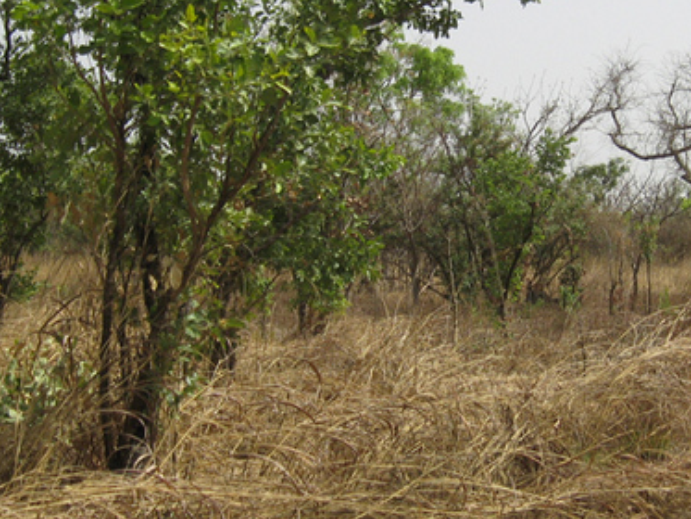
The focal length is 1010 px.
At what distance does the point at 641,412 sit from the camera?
5.50 metres

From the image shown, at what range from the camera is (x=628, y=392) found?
18.1ft

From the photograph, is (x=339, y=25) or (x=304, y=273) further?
(x=304, y=273)

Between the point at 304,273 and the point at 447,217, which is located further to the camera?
the point at 447,217

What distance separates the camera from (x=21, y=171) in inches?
411

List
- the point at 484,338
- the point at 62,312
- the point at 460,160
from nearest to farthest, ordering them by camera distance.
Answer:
the point at 62,312
the point at 484,338
the point at 460,160

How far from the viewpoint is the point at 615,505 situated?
421 cm

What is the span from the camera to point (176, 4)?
421 centimetres

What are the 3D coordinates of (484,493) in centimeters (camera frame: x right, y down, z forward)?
(58, 98, 421)

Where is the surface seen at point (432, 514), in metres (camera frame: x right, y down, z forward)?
(0.34, 0.98, 3.90)

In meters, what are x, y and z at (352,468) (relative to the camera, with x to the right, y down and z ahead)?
(0.04, 0.91, 4.45)

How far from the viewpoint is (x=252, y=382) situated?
5.59m

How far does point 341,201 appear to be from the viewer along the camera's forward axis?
6.15 meters

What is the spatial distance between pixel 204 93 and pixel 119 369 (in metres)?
1.24

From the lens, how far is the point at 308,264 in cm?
639

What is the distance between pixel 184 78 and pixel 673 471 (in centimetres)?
264

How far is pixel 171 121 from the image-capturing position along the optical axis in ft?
13.6

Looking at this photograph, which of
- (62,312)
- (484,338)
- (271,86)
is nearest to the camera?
(271,86)

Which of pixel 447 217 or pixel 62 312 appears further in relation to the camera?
pixel 447 217

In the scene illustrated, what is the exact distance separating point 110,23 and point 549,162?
9.01 metres

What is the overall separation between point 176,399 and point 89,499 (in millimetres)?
683

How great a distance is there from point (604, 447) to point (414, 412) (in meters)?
1.05

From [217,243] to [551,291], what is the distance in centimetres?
970
